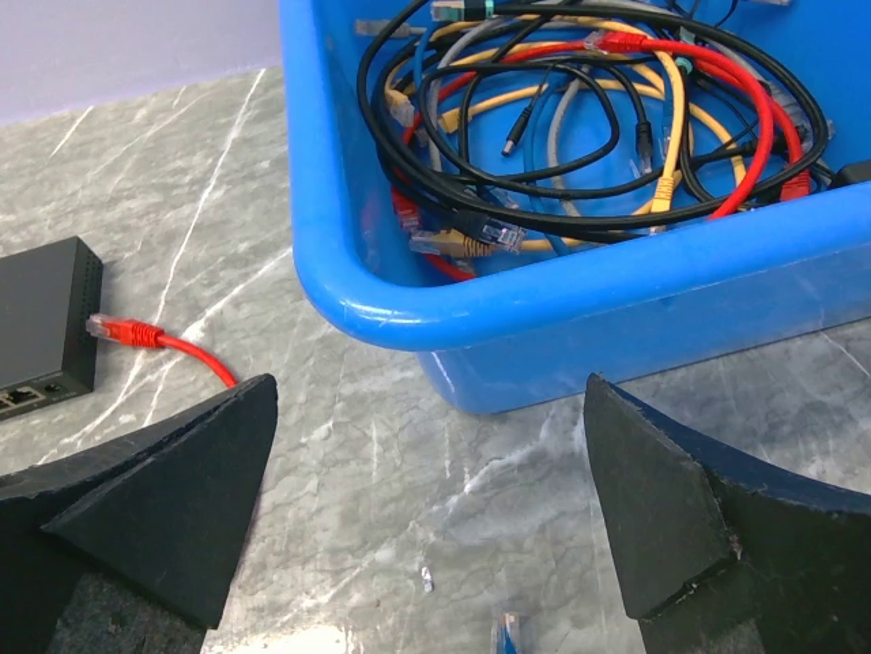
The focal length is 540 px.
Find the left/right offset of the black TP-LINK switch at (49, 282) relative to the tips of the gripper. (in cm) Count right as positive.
-22.1

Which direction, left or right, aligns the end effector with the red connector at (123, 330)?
left

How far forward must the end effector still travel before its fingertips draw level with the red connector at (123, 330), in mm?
102

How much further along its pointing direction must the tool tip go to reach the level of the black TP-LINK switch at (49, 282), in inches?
5.0

